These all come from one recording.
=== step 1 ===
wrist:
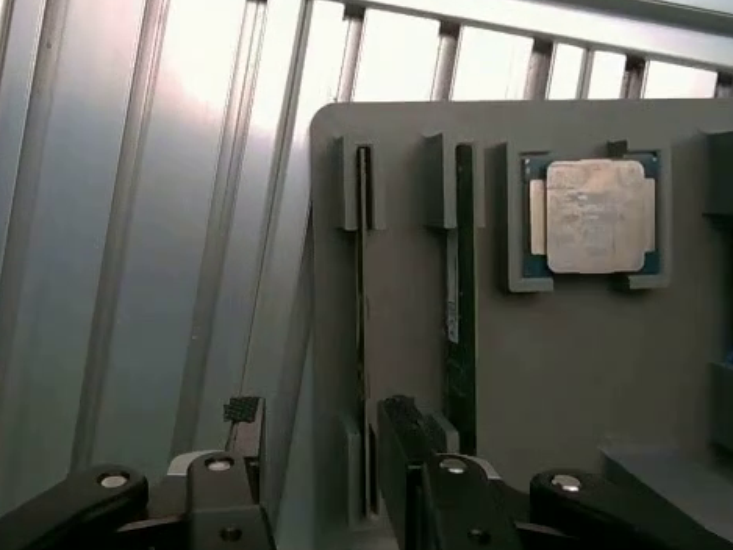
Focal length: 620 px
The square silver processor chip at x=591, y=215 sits 233 mm from the camera.
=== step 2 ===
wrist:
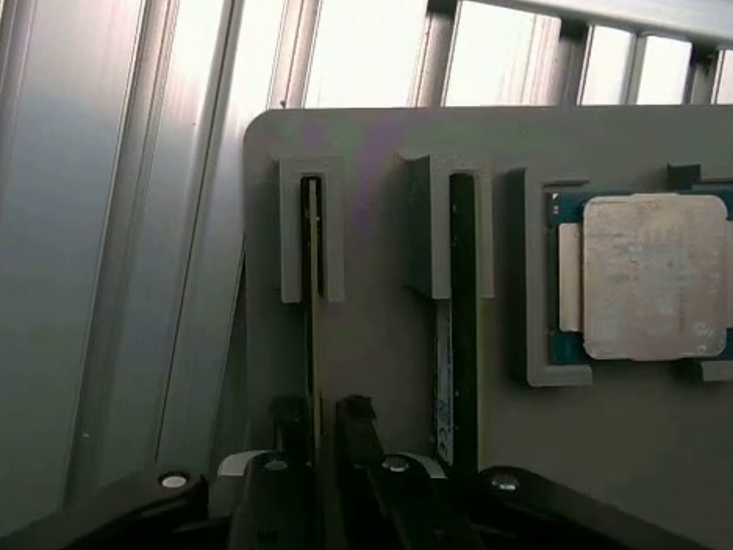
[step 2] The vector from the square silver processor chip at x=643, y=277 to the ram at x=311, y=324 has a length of 87 mm.
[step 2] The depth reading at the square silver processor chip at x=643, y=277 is 158 mm.
